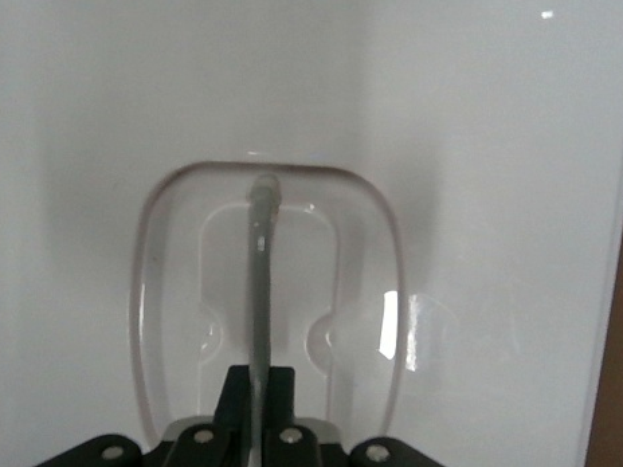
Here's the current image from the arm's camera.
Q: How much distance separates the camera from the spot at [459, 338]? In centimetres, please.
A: 18.0 centimetres
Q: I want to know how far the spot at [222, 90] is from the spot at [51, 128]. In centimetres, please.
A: 6.2 centimetres
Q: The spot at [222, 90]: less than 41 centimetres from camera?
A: yes
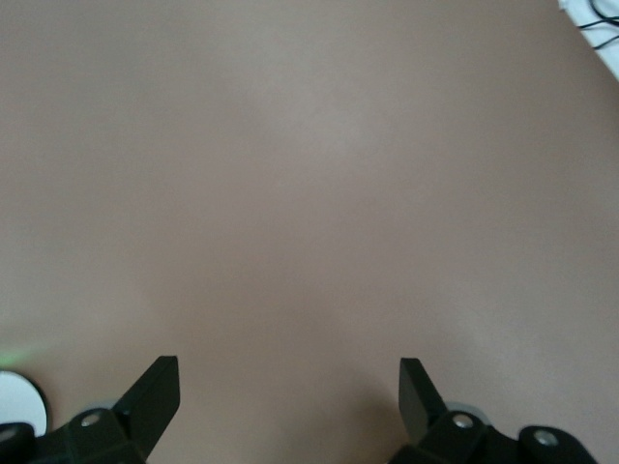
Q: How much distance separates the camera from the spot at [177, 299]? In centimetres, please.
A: 55.9 centimetres
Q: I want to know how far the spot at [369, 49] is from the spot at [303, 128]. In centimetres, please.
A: 13.4 centimetres
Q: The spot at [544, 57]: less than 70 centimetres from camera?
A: yes
